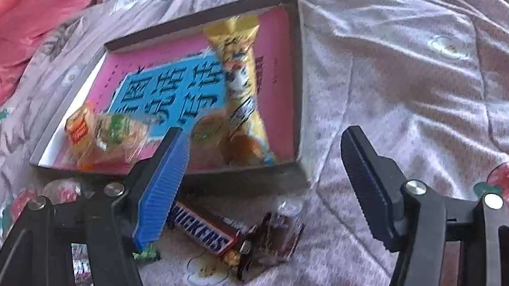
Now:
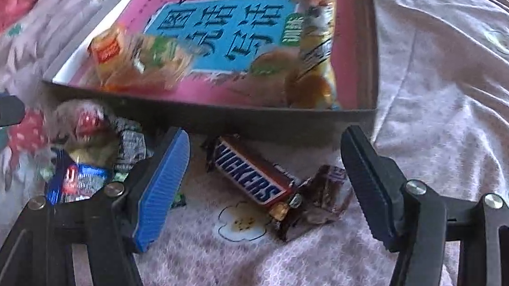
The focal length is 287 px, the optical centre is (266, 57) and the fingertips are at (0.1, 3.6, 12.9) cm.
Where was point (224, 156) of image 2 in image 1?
[179, 215]
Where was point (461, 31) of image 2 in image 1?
[400, 49]
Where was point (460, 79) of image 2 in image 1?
[408, 97]
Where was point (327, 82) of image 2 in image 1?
[254, 138]
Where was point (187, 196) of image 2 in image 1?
[161, 251]
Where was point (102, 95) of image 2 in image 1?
[79, 174]
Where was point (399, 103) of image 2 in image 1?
[340, 138]
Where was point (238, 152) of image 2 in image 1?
[191, 211]
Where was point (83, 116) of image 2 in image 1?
[64, 194]
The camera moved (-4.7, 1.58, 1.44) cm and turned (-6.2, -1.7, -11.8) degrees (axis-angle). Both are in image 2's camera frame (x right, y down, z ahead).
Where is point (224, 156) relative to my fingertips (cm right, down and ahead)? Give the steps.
Same point in image 1: (179, 215)
Lens distortion: too large to triangulate
Depth by eye ≈ 16.5 cm
Right of the camera ≈ -2.6 cm
Down from the camera ≈ 6.0 cm
From the fingertips = (right, down, depth) − fingertips = (-2.6, 6.0, 16.5) − (0.1, 3.6, 12.9) = (-2.7, 2.4, 3.6) cm
Between the fingers? no
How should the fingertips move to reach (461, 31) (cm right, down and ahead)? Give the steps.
Same point in image 1: (400, 49)
Lens distortion: too large to triangulate
Depth by eye ≈ 20.4 cm
Right of the camera ≈ 16.7 cm
Down from the camera ≈ -2.2 cm
From the fingertips = (right, down, depth) − fingertips = (16.7, -2.2, 20.4) − (0.1, 3.6, 12.9) = (16.6, -5.8, 7.5) cm
Between the fingers? no
